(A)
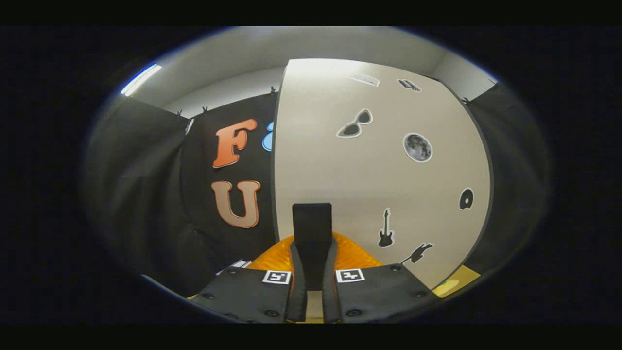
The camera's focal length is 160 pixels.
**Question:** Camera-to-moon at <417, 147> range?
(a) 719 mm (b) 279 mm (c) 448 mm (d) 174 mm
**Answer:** (d) 174 mm

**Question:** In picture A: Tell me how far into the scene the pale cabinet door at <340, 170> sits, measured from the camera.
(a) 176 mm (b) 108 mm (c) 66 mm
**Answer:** (a) 176 mm

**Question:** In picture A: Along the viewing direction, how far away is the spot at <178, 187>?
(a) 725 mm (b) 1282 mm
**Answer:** (a) 725 mm

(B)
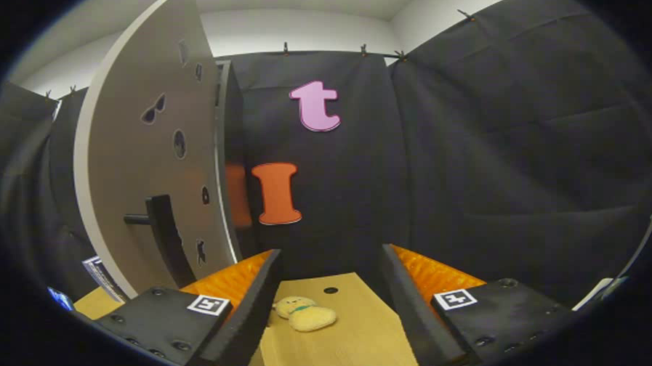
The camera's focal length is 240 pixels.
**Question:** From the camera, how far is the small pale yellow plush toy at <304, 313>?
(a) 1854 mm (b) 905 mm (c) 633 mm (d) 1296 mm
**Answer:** (c) 633 mm

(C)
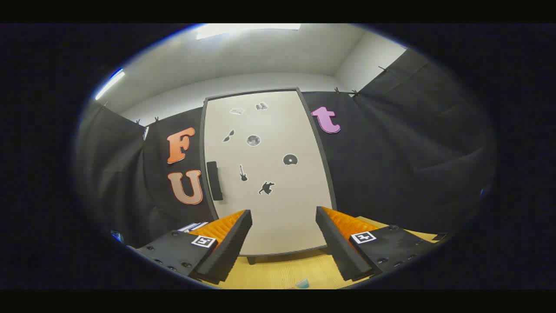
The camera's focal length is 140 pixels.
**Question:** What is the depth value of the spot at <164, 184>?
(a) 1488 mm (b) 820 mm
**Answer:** (b) 820 mm

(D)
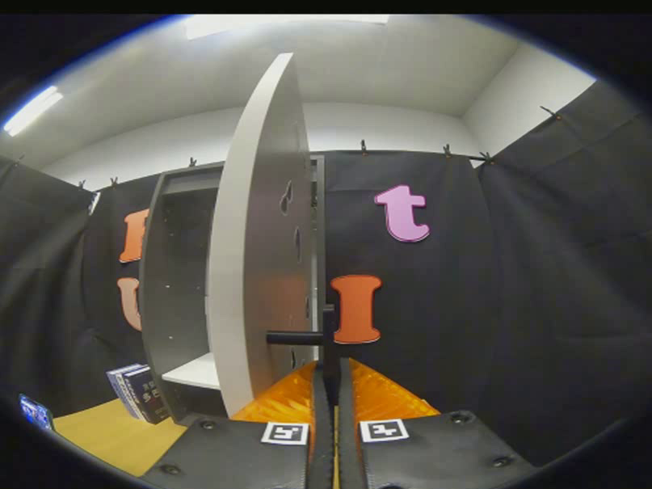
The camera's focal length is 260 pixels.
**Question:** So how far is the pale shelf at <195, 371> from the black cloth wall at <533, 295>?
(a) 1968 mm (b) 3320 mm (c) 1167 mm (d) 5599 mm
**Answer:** (c) 1167 mm

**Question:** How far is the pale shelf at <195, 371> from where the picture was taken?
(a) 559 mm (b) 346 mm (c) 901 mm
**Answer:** (a) 559 mm

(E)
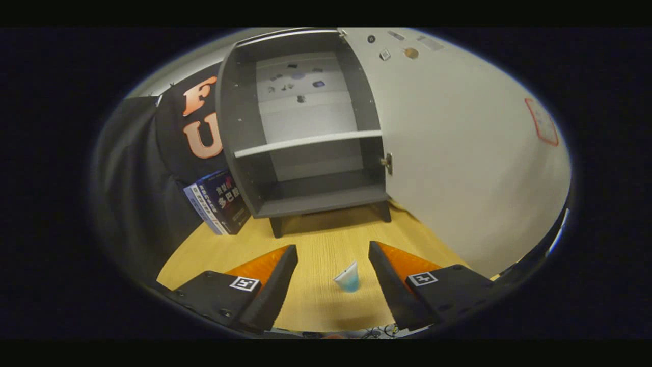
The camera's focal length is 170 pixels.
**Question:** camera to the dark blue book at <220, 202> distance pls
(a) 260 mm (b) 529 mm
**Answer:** (b) 529 mm

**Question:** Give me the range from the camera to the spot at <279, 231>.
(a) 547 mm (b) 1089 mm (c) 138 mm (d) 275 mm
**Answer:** (a) 547 mm

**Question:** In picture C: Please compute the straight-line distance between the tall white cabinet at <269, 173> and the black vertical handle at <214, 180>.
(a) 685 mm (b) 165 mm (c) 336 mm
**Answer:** (b) 165 mm

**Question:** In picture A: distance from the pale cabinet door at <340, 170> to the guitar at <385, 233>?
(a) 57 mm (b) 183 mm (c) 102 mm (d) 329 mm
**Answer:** (c) 102 mm

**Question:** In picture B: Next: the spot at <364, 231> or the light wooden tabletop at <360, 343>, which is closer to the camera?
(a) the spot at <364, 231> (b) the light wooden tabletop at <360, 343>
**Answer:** (b) the light wooden tabletop at <360, 343>

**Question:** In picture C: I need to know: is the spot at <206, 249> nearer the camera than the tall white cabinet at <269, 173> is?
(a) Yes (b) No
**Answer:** (a) Yes

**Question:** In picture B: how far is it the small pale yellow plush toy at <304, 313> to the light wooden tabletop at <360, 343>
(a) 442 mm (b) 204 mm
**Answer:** (b) 204 mm

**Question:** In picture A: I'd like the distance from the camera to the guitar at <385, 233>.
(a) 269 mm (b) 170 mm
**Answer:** (b) 170 mm

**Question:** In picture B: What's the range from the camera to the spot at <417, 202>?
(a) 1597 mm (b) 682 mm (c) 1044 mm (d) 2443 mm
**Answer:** (c) 1044 mm

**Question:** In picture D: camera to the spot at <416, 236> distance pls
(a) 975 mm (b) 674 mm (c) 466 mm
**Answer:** (a) 975 mm

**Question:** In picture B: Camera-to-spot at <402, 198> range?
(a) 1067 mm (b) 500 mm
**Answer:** (a) 1067 mm

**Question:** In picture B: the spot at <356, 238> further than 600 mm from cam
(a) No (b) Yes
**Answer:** (b) Yes

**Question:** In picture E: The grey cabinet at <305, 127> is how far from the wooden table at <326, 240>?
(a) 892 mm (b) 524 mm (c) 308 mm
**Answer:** (b) 524 mm

